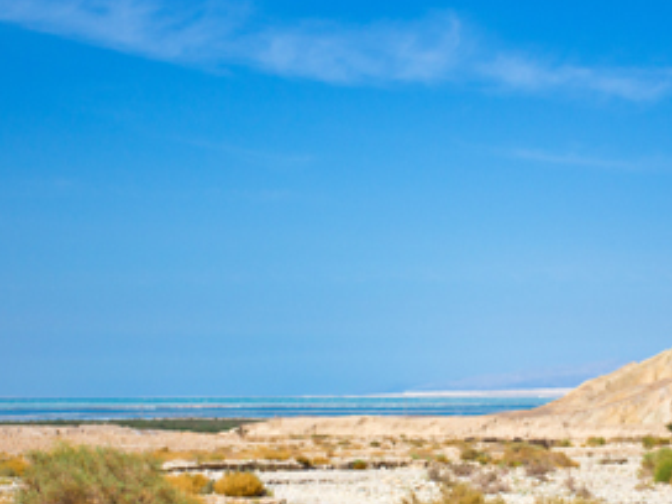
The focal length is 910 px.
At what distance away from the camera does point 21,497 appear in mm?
18249

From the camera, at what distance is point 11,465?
2955 cm

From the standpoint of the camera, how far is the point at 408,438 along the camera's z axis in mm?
66355

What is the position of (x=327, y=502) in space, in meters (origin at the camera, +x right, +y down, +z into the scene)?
(-0.19, 6.51, 23.54)

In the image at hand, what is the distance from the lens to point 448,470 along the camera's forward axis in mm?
30775

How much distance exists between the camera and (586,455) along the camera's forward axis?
131 feet

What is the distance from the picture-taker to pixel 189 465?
35.4 m

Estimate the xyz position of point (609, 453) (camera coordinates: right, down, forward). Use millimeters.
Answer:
(12942, 9624, 41277)

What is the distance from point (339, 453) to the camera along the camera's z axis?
154 feet

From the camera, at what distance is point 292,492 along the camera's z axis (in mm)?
26819

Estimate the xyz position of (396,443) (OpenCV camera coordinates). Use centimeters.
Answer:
(400, 1262, 5925)

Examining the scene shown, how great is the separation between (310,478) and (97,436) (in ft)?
121

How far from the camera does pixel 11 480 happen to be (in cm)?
2863
